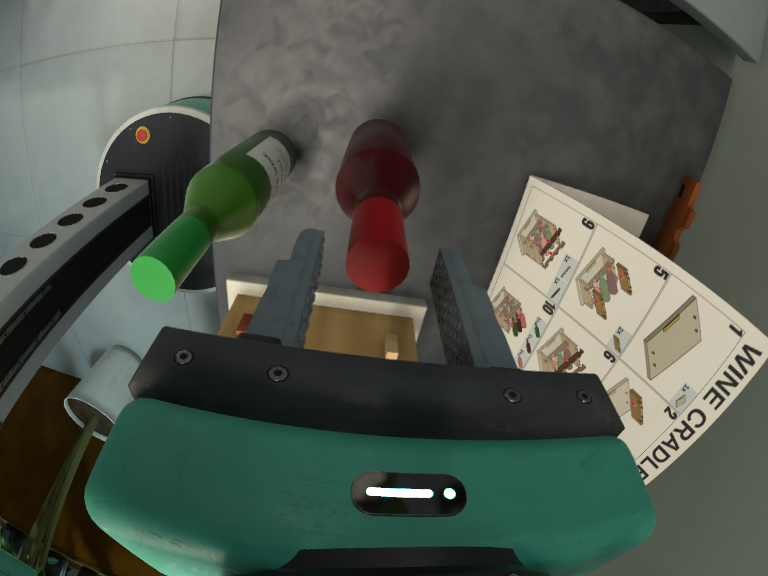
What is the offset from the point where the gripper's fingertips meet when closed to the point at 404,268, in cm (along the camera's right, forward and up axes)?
(1.1, -0.6, -0.5)

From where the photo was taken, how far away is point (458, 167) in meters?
0.370

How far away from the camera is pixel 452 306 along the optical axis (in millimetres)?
131

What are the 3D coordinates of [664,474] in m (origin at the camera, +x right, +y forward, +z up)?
(0.408, 0.378, -0.271)

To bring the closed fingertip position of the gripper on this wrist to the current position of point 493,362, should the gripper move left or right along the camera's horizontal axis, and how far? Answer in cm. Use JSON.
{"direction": "right", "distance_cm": 3.4}

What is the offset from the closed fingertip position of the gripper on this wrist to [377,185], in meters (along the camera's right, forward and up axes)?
(-0.002, 0.040, 0.045)

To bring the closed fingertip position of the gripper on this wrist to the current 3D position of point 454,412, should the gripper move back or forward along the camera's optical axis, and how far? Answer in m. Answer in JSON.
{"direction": "back", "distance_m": 0.094}

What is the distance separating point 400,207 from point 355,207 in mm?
25

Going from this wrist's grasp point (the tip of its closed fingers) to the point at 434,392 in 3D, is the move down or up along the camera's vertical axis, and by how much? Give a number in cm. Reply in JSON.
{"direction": "down", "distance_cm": 3.5}

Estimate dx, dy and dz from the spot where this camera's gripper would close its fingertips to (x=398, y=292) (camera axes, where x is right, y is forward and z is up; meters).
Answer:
(0.020, 0.295, -0.019)

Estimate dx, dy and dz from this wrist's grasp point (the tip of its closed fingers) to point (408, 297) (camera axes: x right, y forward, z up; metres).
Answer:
(0.033, 0.295, -0.025)

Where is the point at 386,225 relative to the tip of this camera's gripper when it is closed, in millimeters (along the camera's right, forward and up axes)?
(3, -3, 14)

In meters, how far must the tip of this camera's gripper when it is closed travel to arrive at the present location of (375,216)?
0.020

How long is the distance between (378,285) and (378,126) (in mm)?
191

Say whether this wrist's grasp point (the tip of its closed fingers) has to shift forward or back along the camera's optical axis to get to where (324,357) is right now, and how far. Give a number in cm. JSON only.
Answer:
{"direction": "back", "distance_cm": 8.8}

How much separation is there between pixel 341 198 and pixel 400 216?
2.45 inches

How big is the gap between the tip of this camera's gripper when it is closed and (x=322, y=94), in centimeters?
24.5

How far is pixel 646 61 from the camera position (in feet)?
0.938

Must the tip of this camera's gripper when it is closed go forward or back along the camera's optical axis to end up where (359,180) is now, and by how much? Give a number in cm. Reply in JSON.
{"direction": "forward", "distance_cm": 4.7}

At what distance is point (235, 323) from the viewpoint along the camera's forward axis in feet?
1.275
